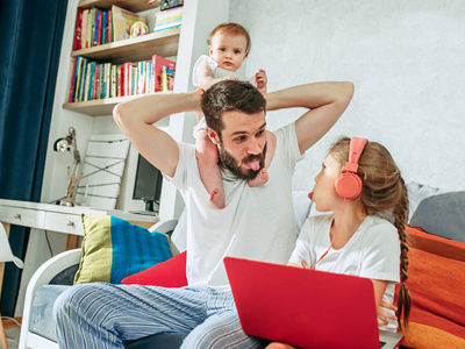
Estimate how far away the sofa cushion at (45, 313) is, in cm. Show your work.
Opposite edges: (53, 284), (41, 336)
True span: about 20.0 cm
Apparent span = sqrt((53 - 41)^2 + (336 - 284)^2) = 53 px
Focal length: about 500 px
Depth = focal length * true span / apparent span = 500 * 20.0 / 53 = 188.7 cm
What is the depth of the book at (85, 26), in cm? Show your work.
Opposite edges: (85, 9), (84, 48)
True span: about 26.3 cm
Apparent span = sqrt((85 - 84)^2 + (48 - 9)^2) = 39 px
Depth = focal length * true span / apparent span = 500 * 26.3 / 39 = 337.2 cm
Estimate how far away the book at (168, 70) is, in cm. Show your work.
Opposite edges: (156, 54), (157, 92)
True span: about 21.2 cm
Apparent span = sqrt((157 - 156)^2 + (92 - 54)^2) = 38 px
Depth = focal length * true span / apparent span = 500 * 21.2 / 38 = 278.9 cm
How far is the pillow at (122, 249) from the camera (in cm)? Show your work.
Opposite edges: (81, 254), (171, 254)
True span: about 36.1 cm
Apparent span = 171 - 81 = 90 px
Depth = focal length * true span / apparent span = 500 * 36.1 / 90 = 200.6 cm
